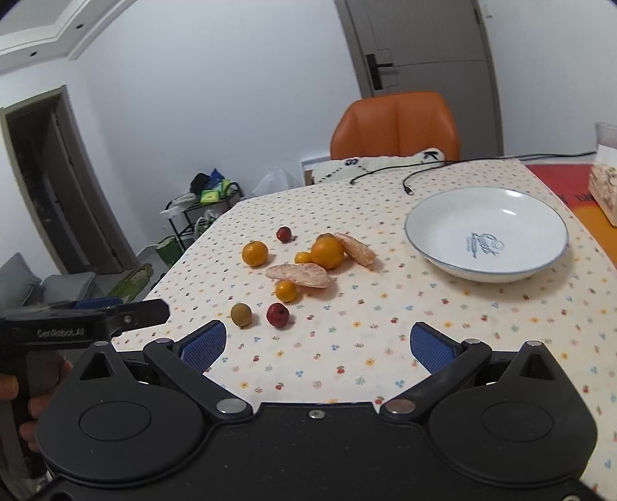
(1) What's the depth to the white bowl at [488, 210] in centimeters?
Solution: approximately 35.9 centimetres
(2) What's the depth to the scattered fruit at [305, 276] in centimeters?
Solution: approximately 33.3 centimetres
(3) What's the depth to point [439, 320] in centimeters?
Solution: approximately 25.4 centimetres
